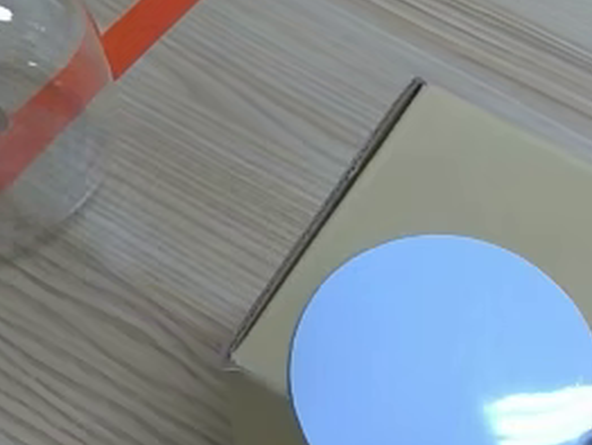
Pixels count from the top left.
> Could you estimate how far pixel <50, 75> is from the camera?
0.289 metres
> Could you estimate how far pixel <159, 179> is from the camera?
0.351 metres
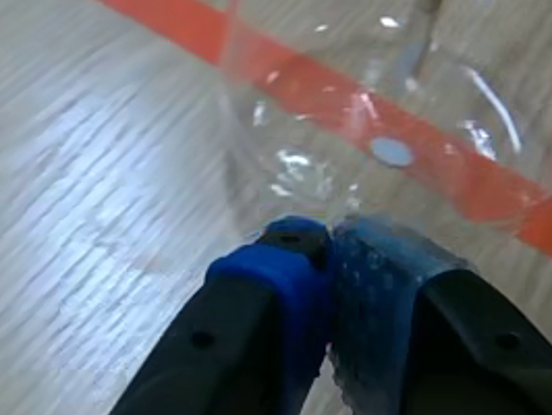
> Could you estimate how far pixel <48, 59> is from the camera?
0.232 metres
> Could you estimate how far pixel <30, 148> is from the camera?
0.214 metres
